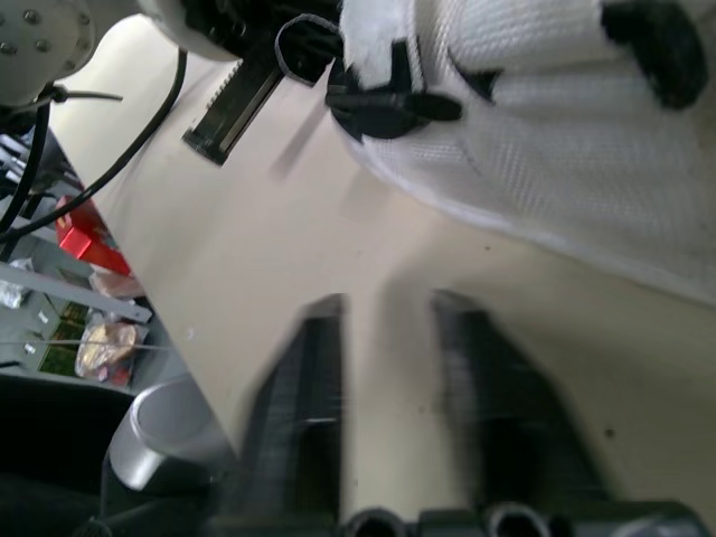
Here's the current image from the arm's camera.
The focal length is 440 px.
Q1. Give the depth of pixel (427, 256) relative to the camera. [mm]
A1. 133 millimeters

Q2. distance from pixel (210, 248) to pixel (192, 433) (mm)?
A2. 184 millimeters

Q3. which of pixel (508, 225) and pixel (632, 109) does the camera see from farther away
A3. pixel (508, 225)

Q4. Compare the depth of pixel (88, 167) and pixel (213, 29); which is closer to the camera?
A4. pixel (213, 29)

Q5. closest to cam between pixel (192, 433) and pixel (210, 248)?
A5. pixel (210, 248)

